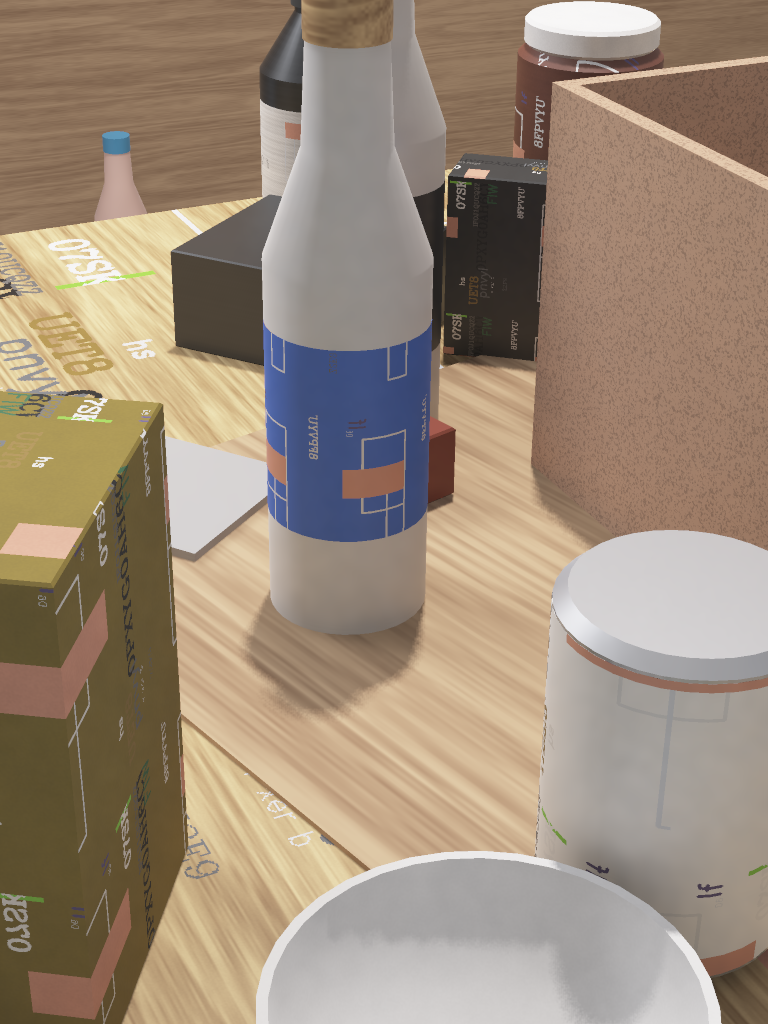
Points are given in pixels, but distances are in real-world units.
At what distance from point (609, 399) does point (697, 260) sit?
91 millimetres

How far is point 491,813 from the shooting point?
562mm

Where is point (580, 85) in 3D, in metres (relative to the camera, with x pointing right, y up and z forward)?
(0.077, 0.168, 0.688)

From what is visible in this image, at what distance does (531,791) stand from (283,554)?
137 mm

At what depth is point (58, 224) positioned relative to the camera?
3.211 m

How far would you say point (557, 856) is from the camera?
0.495 metres

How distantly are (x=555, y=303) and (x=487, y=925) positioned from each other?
0.318 m

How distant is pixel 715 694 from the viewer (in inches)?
17.46

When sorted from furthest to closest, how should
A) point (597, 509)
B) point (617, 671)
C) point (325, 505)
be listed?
point (597, 509)
point (325, 505)
point (617, 671)

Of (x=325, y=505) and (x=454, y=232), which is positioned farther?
(x=454, y=232)

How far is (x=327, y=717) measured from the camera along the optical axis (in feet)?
1.990

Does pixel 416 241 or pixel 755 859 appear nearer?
pixel 755 859

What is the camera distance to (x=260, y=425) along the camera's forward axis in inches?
31.91

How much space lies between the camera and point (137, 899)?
1.606 ft

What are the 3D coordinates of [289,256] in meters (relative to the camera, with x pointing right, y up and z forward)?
(-0.032, 0.086, 0.591)

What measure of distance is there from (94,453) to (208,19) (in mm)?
2849

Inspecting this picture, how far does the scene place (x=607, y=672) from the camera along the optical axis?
1.483ft
